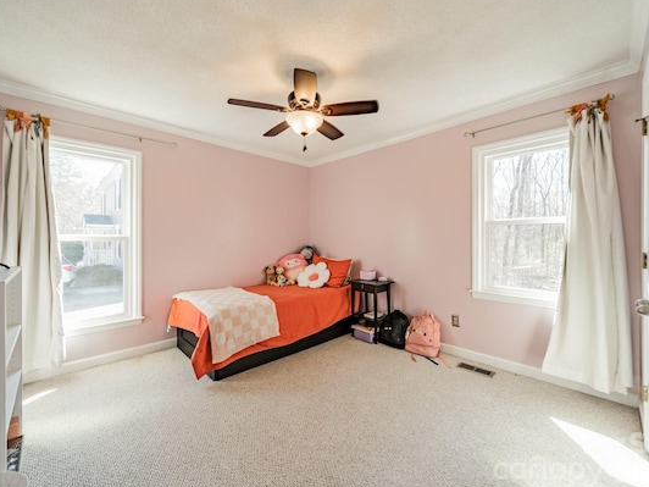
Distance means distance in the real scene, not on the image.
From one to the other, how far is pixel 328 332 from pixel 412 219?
1656mm

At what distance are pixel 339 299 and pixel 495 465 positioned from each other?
2190 mm

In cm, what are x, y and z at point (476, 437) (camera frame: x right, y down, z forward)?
(93, 120, 186)

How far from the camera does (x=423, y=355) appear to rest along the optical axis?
10.1 ft

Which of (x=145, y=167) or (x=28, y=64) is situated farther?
(x=145, y=167)

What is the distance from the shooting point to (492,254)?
9.70 ft

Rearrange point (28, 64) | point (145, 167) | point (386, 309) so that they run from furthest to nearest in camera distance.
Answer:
point (386, 309), point (145, 167), point (28, 64)

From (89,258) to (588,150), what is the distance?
14.4 feet

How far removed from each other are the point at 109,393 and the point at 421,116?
12.2 ft

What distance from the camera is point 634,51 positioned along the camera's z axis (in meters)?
1.99

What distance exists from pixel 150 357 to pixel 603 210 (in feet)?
13.6

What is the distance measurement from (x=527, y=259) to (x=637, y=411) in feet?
4.11

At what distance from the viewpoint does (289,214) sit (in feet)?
14.7

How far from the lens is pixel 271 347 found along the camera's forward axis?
2883 millimetres

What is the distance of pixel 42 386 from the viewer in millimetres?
2419

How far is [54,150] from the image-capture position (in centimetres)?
266

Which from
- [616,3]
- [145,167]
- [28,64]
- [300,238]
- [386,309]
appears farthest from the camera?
[300,238]

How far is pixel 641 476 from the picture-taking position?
157 centimetres

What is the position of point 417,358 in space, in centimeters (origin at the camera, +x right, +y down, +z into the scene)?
(94, 116, 304)

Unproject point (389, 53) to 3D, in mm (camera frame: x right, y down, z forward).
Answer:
(429, -1265, 1994)

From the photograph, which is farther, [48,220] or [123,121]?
[123,121]

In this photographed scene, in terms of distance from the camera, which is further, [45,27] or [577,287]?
[577,287]

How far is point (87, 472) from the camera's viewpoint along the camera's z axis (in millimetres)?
1544
